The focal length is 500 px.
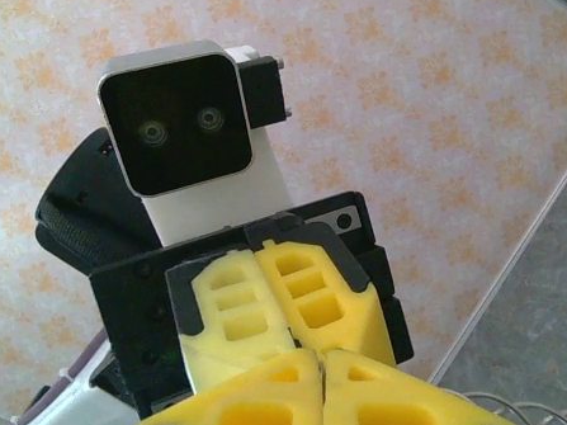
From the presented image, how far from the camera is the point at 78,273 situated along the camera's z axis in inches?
31.05

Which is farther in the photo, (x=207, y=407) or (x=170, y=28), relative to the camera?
(x=170, y=28)

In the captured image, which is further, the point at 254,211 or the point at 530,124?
the point at 530,124

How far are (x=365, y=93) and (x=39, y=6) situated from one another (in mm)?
461

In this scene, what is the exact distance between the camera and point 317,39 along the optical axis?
2.248 feet

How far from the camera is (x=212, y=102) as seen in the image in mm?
157

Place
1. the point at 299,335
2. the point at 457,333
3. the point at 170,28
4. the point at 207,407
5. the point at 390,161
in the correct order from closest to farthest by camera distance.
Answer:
the point at 207,407, the point at 299,335, the point at 170,28, the point at 390,161, the point at 457,333

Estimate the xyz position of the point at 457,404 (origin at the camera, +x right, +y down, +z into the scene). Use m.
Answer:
(0.025, 0.027, 0.069)

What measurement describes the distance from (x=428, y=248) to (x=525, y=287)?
178 millimetres

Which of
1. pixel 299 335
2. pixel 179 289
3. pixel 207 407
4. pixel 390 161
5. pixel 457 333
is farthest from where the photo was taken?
pixel 457 333

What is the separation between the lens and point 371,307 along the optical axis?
12.1 cm

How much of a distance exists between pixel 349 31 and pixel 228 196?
575 millimetres

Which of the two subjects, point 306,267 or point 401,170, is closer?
point 306,267

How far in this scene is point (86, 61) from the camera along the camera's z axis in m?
0.701

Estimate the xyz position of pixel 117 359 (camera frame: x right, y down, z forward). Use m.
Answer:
(-0.053, 0.047, 0.168)

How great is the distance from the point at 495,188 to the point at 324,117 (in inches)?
11.35

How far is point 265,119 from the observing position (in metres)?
0.172

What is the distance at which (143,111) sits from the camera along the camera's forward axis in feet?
0.496

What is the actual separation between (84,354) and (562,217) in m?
0.566

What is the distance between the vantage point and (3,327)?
2.673 feet

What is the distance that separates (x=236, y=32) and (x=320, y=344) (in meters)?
0.640

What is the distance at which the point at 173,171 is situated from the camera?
0.162 m

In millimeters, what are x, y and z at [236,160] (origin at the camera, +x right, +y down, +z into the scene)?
(-16, -18, 168)
